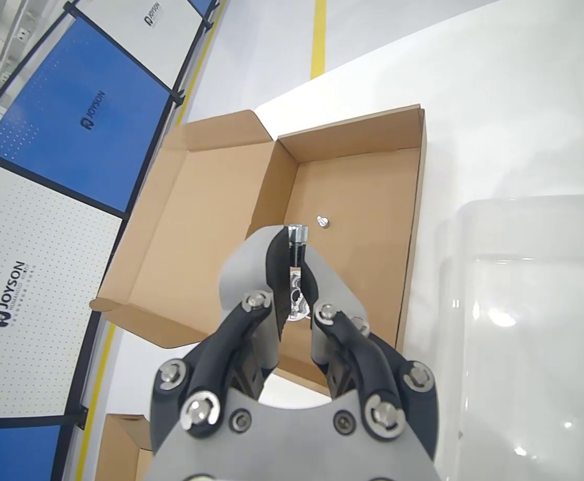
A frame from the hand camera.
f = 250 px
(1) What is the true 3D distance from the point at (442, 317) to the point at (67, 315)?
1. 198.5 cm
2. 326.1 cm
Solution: 1.
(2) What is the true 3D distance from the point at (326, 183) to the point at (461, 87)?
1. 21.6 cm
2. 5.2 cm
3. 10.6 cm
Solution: 1.
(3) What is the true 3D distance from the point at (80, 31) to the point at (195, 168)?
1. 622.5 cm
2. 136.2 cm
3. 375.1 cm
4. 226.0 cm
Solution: 4.
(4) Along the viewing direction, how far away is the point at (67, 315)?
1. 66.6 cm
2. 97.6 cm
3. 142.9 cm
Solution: 3.
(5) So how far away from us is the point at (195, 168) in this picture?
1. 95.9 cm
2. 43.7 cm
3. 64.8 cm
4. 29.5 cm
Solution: 2.
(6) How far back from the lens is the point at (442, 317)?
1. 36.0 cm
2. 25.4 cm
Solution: 2.
